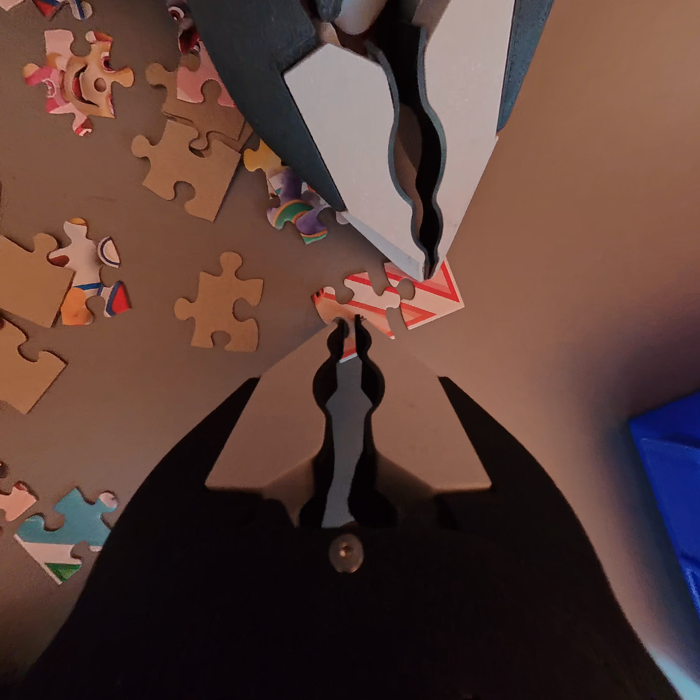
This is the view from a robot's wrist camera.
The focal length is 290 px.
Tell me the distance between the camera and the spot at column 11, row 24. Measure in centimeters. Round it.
~14 cm
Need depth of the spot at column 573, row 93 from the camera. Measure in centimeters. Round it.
~16 cm
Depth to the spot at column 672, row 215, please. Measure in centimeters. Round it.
~16 cm
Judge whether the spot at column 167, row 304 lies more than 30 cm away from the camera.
No
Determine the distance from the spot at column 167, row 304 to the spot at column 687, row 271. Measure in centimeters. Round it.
~29 cm
